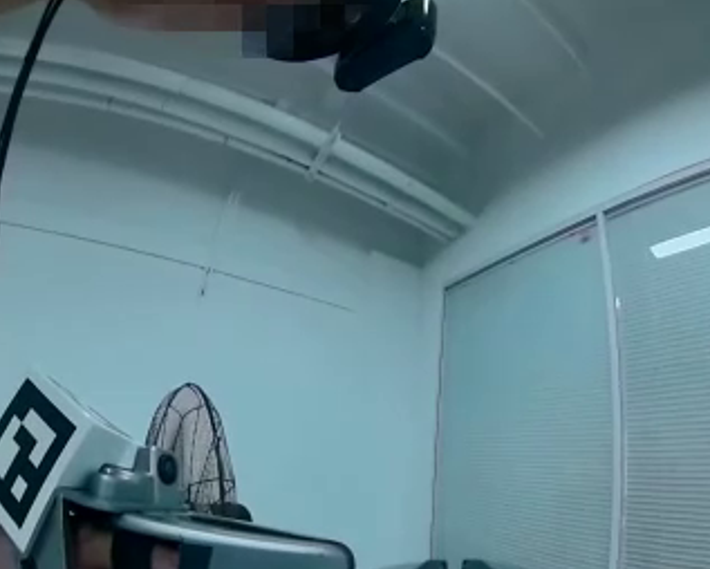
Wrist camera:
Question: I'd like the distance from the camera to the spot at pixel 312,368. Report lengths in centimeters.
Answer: Roughly 191.0 centimeters.

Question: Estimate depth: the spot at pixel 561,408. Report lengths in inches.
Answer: Approximately 44.8 inches.

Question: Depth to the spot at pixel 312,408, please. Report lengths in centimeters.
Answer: About 180.4 centimeters from the camera.

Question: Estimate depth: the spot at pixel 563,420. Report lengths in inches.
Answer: It's roughly 43.5 inches from the lens.

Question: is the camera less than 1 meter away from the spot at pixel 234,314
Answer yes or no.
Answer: no

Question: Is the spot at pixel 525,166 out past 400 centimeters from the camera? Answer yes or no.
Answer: no

